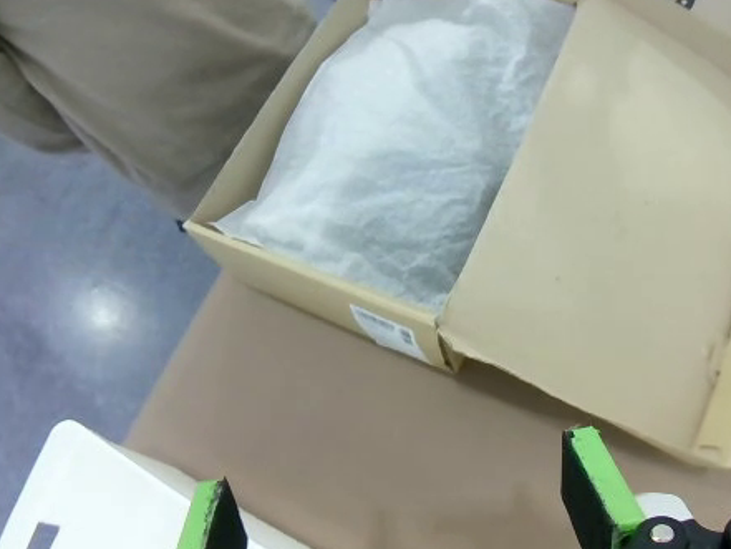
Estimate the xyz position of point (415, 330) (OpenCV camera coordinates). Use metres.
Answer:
(0.033, 0.037, 0.396)

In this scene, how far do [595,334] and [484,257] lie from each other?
0.097 m

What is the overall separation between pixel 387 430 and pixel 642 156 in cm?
29.4

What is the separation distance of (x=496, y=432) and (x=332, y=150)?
0.248m

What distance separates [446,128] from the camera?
43.8 cm

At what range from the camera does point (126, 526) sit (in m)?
0.428

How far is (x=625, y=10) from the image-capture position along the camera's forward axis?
0.450 meters

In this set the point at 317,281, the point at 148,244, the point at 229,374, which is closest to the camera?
the point at 317,281

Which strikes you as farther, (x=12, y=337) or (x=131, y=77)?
(x=12, y=337)

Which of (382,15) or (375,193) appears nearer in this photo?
(375,193)

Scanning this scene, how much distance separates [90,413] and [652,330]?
5.359 ft

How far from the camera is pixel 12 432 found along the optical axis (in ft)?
5.457

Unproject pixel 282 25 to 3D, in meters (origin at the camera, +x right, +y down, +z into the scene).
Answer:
(-0.094, -0.286, 0.648)

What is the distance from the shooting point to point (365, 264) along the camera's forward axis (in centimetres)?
43.1

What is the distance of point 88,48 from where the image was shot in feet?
1.610

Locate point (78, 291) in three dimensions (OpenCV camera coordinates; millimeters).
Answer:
(-932, 54, 1807)

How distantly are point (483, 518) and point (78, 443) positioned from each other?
299 mm

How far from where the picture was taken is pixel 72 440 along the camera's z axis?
0.370m

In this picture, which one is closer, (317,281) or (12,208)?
(317,281)

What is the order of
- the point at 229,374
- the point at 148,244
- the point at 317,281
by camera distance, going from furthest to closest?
the point at 148,244 > the point at 229,374 > the point at 317,281

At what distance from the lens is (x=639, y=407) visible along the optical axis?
38.5cm

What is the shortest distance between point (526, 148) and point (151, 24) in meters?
0.368

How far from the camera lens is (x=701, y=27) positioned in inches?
16.98
